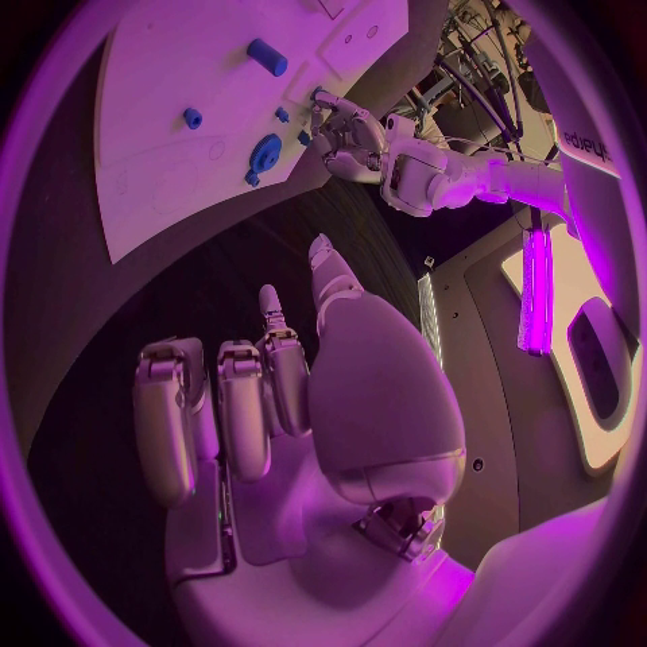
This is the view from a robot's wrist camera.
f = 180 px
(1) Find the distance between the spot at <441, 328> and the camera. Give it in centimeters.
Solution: 165.7 centimeters.
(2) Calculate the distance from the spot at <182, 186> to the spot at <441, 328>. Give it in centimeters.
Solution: 210.0 centimeters.
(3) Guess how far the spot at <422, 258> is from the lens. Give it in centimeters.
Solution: 240.8 centimeters.
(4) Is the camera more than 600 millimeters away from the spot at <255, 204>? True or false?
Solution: False.
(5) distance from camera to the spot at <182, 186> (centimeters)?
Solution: 15.9 centimeters.
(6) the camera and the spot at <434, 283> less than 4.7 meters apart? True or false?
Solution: True.
